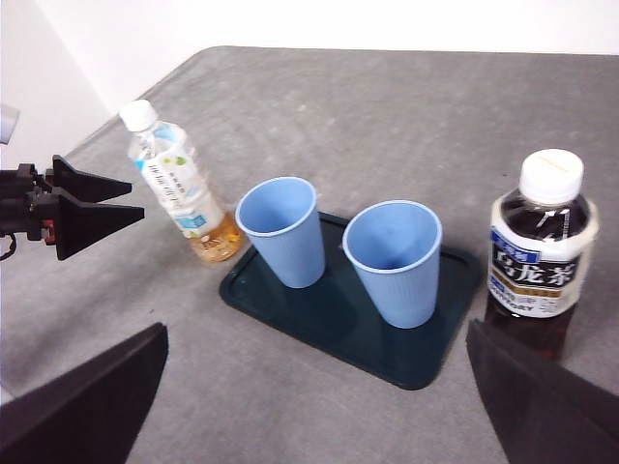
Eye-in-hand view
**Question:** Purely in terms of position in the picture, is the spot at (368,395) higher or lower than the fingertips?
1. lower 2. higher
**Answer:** 1

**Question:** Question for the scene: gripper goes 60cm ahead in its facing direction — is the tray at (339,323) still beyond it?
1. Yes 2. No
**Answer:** 2

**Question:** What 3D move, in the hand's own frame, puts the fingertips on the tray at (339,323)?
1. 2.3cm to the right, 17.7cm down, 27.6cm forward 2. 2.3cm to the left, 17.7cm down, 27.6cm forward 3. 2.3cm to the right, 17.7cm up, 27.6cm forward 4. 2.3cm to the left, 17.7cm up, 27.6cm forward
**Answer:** 1

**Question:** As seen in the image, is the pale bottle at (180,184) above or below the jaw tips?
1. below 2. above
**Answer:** 2

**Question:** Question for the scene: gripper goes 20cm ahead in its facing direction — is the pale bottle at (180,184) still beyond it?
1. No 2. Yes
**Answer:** 2

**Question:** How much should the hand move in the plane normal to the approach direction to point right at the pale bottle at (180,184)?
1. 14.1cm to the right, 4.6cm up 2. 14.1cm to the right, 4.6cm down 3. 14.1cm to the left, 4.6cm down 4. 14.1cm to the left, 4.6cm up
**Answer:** 3

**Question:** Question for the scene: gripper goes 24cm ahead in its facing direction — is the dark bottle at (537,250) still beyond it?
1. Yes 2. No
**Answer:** 2

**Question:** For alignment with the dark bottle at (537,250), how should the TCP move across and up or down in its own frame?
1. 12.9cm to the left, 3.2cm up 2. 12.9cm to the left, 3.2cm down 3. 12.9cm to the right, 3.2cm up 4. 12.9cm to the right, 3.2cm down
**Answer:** 4

